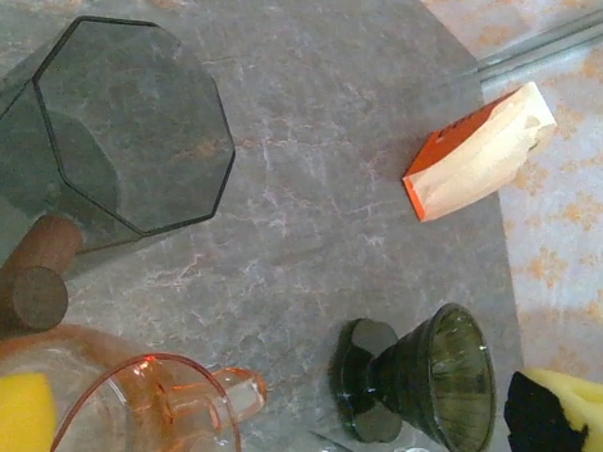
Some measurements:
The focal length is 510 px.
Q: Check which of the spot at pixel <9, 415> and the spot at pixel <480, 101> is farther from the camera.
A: spot at pixel <480, 101>
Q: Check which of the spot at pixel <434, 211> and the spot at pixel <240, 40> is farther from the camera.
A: spot at pixel <434, 211>
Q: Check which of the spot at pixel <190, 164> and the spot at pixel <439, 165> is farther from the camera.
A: spot at pixel <439, 165>
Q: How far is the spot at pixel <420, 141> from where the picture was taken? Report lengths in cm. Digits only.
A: 59.0
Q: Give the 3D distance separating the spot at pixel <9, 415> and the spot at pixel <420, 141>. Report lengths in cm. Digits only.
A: 55.9
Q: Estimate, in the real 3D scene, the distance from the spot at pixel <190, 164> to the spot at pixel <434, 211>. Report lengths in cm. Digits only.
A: 40.1
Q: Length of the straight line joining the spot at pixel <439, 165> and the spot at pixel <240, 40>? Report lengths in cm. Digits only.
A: 24.7
